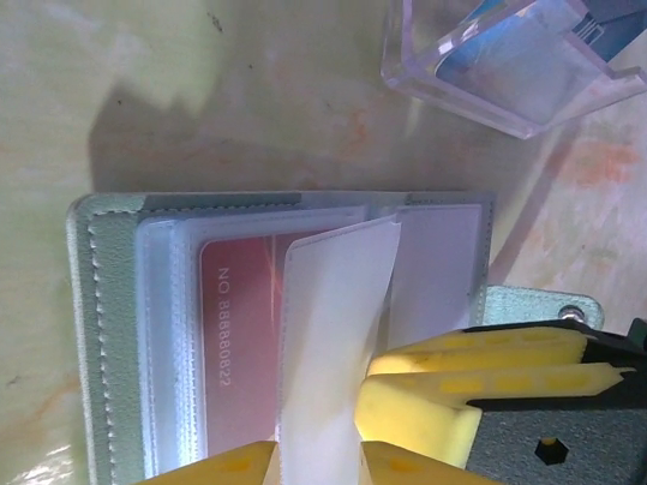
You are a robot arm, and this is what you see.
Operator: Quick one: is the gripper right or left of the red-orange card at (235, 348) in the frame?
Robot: right
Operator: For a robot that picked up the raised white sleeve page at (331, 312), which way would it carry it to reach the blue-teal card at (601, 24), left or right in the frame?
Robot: right
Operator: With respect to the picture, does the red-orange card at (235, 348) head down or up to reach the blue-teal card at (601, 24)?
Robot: up
